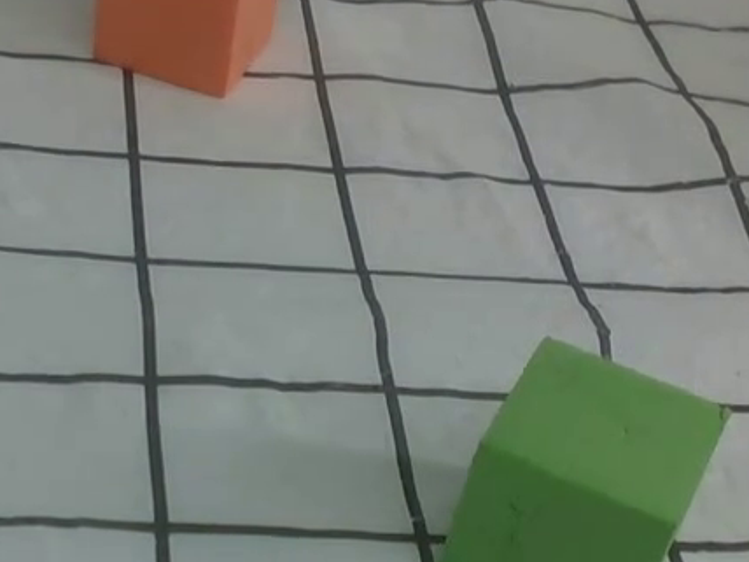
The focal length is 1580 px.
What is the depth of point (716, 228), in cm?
37.3
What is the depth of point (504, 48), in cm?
42.1
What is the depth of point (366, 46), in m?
0.413
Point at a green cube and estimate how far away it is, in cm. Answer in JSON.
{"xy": [601, 438], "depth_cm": 26.2}
